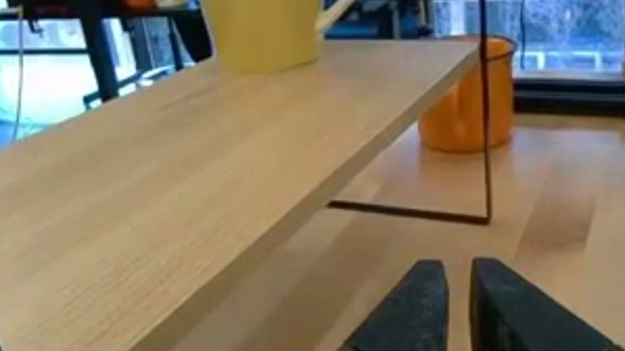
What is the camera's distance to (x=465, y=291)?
44.9cm

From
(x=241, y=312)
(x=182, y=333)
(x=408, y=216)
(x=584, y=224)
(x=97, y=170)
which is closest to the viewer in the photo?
(x=182, y=333)

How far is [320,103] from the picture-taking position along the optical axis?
0.389 m

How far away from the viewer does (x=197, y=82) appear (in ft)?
1.503

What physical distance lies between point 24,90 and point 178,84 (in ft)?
13.629

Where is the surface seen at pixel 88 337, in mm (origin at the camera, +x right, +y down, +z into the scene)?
(-64, 47, 205)

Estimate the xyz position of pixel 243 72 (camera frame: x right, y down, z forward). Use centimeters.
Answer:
(-4.6, -7.2, 47.5)

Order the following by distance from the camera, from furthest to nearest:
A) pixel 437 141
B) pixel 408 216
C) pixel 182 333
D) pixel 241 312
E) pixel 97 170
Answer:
pixel 437 141
pixel 408 216
pixel 241 312
pixel 97 170
pixel 182 333

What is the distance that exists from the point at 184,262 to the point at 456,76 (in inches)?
10.11

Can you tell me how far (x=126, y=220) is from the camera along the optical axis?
0.277 meters

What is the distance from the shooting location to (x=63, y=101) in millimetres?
4103

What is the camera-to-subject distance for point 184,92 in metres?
0.439

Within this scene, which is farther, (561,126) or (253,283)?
(561,126)

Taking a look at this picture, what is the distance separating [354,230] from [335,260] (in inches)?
1.79

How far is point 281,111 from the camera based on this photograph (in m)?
0.381

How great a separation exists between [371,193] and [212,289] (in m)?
0.395

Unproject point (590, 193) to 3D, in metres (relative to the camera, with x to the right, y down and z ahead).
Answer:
(0.237, 0.015, 0.554)

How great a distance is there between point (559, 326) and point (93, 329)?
6.45 inches

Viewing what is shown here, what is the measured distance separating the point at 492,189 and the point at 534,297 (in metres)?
0.518

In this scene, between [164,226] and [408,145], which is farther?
[408,145]

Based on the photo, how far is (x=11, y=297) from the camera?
23.2cm

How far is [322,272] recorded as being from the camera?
49.9 centimetres

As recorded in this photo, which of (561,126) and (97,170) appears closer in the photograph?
(97,170)
